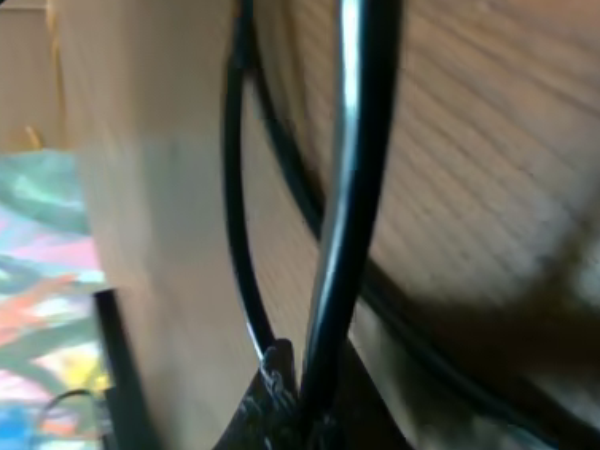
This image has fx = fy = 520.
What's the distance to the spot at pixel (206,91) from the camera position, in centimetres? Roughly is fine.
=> About 16 centimetres.
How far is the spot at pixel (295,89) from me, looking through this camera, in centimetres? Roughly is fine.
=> Estimated at 11 centimetres.
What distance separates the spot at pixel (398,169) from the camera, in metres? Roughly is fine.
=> 0.08 metres.
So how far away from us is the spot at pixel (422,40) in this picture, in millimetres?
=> Roughly 72 millimetres.
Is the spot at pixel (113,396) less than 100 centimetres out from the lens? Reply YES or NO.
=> YES.
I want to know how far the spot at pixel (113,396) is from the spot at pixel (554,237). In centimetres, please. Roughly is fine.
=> Roughly 43 centimetres.
